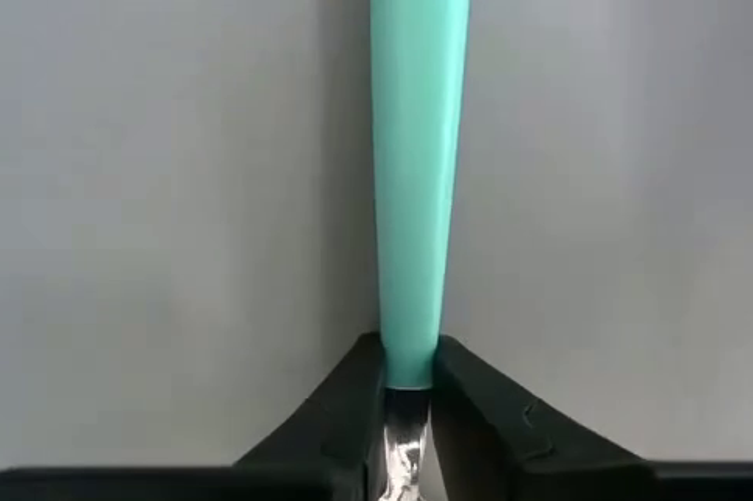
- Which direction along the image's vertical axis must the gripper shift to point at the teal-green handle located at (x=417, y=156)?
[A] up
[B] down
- [A] up
